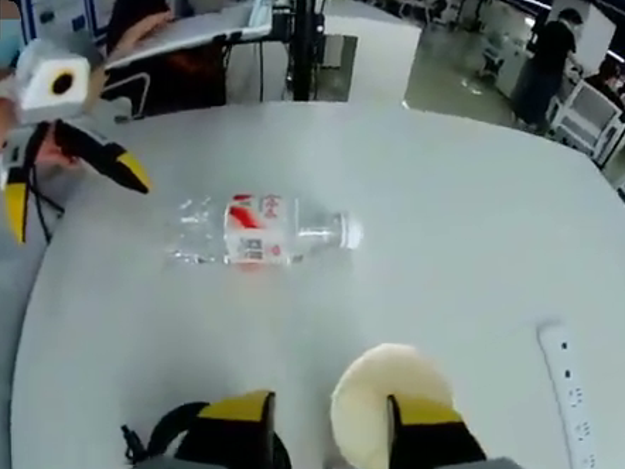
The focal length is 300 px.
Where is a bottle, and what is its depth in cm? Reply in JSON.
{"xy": [246, 229], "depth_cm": 23.1}
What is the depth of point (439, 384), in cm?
14.6
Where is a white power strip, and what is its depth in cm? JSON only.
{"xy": [555, 338], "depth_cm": 25.2}
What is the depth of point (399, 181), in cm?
36.3
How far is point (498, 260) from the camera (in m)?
0.306
